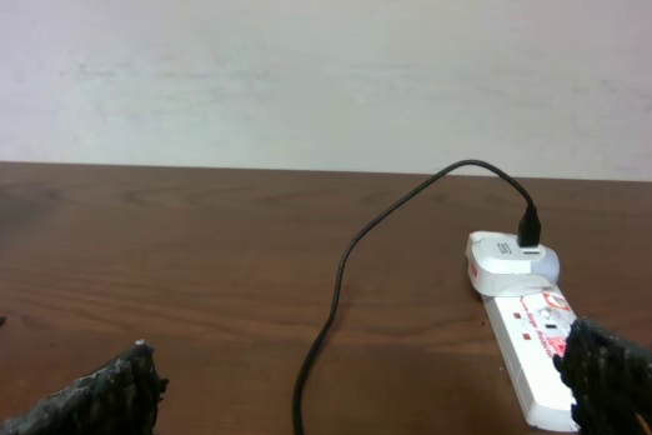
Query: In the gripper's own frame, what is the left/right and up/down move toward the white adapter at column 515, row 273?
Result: 0.133 m to the right, 0.098 m down
